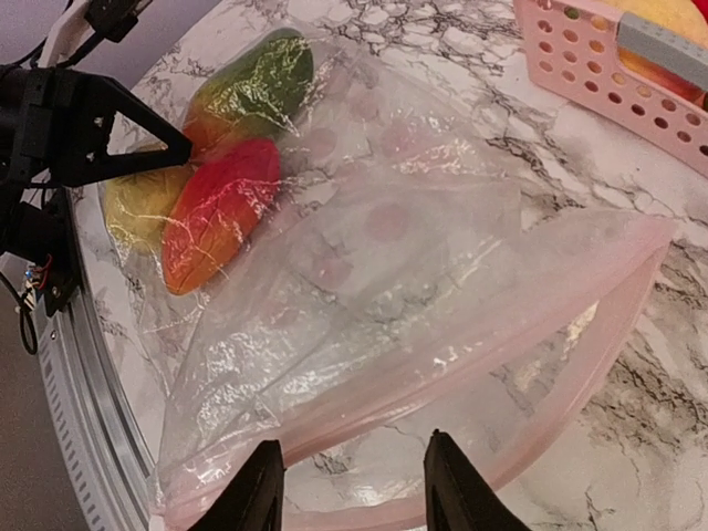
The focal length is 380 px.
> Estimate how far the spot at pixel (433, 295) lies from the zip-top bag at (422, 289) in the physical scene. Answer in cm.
0.7 centimeters
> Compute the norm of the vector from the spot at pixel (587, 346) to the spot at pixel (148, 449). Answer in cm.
28.3 centimeters
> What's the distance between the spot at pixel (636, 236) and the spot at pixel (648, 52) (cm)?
9.5 centimeters
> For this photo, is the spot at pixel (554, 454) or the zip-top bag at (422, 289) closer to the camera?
the spot at pixel (554, 454)
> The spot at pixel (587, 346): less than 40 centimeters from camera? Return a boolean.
true
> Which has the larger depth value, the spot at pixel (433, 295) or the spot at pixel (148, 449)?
the spot at pixel (148, 449)
